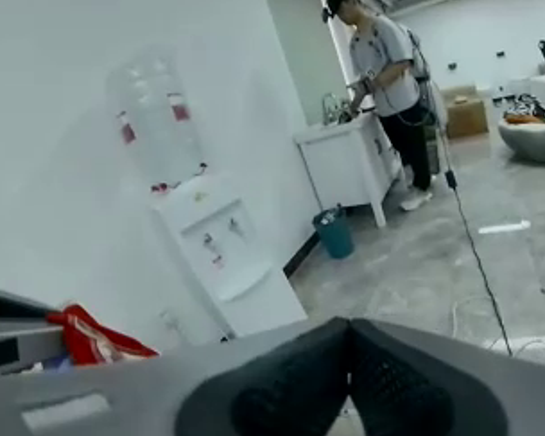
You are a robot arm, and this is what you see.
Q1. Checking: how far is pixel <440, 0> from pixel <194, 241>? Give it in m. A rough figure will do.
A1. 5.4

Q2. Which is nearest the camera out of pixel <273, 13> and pixel <440, 0>?
A2. pixel <273, 13>

Q3. what depth is pixel <493, 221> at
Give it in m. A rough figure will do.
A3. 1.2

Q4. Please give distance of pixel <481, 203> from pixel <529, 230>. Give it in m. A rough figure will do.
A4. 0.5

Q5. Tell me if pixel <214, 0> is nearer to the camera than 0.6 meters. Return a boolean.
A5. False

Q6. Estimate depth: pixel <529, 230>. Give it in m. A rough figure will do.
A6. 1.0

Q7. How far back from the lens is pixel <481, 203>? Give it in m. A rough figure will do.
A7. 1.4

